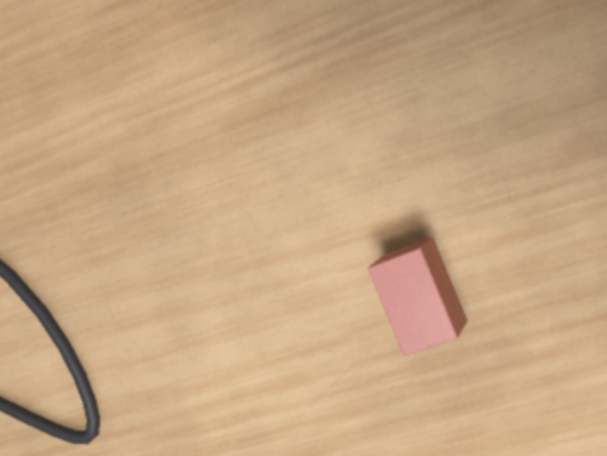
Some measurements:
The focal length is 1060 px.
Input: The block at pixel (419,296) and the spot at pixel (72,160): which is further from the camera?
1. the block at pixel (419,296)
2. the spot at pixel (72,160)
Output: 2. the spot at pixel (72,160)
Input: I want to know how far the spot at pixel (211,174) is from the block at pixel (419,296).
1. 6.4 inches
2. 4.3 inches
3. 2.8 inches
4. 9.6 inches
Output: 2. 4.3 inches
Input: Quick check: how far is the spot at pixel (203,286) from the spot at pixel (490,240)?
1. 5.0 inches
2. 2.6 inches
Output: 1. 5.0 inches
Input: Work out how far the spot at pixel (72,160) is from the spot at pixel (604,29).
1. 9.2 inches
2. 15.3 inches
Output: 1. 9.2 inches
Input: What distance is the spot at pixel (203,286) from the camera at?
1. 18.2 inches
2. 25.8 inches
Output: 1. 18.2 inches
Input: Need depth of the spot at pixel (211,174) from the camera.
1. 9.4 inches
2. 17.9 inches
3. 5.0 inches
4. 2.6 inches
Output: 2. 17.9 inches
